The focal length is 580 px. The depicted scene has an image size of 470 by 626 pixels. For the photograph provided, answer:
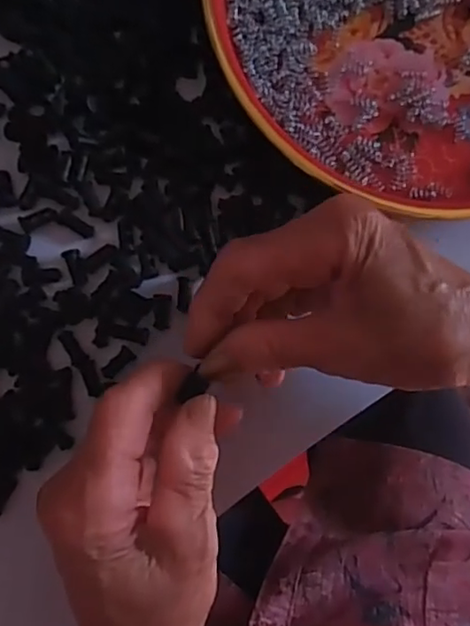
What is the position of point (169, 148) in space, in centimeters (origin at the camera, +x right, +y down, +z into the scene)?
(-3.0, -7.9, 29.3)

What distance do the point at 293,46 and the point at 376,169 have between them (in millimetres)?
73

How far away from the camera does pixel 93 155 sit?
0.291 m

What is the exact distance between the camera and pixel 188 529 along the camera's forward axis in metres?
0.214

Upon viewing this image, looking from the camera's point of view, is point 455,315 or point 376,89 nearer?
point 455,315

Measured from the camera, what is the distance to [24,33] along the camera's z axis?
302 mm

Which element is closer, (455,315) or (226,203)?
(455,315)

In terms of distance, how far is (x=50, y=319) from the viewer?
11.11 inches

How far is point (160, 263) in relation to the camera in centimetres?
28.7

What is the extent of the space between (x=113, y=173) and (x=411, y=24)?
0.171m

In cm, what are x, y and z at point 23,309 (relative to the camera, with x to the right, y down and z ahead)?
(-9.6, -0.1, 28.2)

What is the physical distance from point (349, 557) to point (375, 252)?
0.287 m

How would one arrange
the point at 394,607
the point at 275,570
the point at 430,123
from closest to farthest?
the point at 430,123 < the point at 394,607 < the point at 275,570

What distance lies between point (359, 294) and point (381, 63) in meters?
0.158

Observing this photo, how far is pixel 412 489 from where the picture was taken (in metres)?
0.440

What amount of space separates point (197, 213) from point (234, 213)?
18mm

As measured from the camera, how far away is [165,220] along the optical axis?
0.946 ft

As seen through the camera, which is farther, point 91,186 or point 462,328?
point 91,186

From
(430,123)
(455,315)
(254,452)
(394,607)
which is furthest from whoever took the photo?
(394,607)

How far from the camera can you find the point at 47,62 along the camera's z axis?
0.297 metres

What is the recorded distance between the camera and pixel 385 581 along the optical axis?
0.401 m

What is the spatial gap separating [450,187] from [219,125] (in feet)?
0.394

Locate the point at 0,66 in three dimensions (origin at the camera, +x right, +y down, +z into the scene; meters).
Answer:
(-0.109, -0.115, 0.297)
